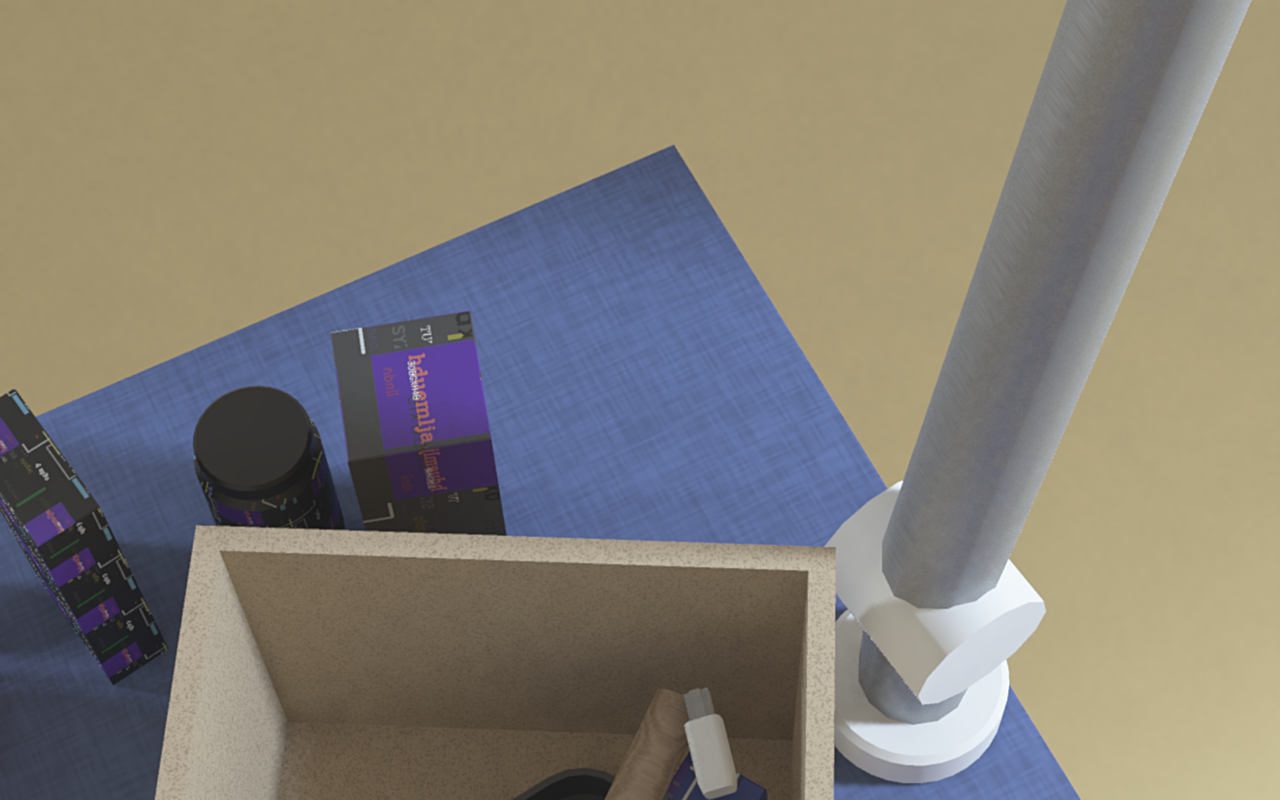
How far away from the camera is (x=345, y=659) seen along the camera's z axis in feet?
4.090

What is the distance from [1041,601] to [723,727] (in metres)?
0.168

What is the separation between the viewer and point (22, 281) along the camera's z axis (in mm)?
2480

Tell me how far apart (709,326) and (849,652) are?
239mm

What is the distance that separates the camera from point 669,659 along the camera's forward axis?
1.226 metres

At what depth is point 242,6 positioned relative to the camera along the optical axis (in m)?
2.645

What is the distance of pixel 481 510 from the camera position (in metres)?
1.256

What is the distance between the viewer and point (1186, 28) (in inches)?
32.16

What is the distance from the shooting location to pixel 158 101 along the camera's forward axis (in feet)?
8.484

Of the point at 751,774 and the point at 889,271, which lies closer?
the point at 751,774

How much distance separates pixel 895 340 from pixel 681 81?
38.4cm

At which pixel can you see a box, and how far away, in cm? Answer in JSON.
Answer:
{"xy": [418, 427], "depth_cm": 119.4}

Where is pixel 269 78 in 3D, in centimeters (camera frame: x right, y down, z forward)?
(-39.5, -34.3, 259.8)

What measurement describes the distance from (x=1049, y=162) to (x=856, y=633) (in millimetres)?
468

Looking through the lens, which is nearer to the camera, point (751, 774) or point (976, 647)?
point (976, 647)

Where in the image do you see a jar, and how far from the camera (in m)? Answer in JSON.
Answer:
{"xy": [264, 463], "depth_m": 1.270}

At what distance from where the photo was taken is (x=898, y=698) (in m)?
1.260

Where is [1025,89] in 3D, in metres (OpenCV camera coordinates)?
(0.407, -0.328, 2.570)
